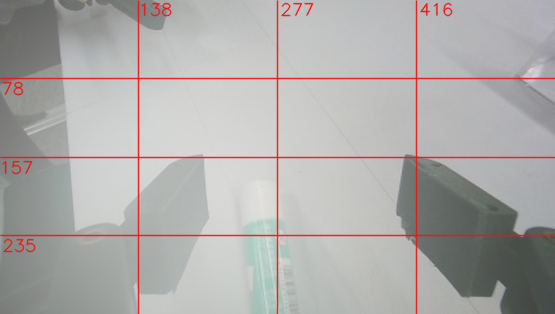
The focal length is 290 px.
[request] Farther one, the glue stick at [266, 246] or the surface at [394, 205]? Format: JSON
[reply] {"value": "surface at [394, 205]"}
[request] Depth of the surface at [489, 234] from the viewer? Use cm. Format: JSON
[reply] {"value_cm": 6.5}
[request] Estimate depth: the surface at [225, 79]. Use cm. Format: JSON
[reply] {"value_cm": 25.4}
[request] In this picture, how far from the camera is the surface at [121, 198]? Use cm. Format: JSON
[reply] {"value_cm": 20.2}
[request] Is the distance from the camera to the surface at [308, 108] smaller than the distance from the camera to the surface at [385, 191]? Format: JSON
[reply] {"value": false}
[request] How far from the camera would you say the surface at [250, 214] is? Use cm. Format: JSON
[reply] {"value_cm": 16.2}
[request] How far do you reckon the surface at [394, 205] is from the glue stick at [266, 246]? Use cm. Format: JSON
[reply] {"value_cm": 8.9}
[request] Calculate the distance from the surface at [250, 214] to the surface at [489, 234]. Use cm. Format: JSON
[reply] {"value_cm": 11.7}
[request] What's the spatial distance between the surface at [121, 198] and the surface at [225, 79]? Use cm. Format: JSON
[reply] {"value_cm": 13.0}
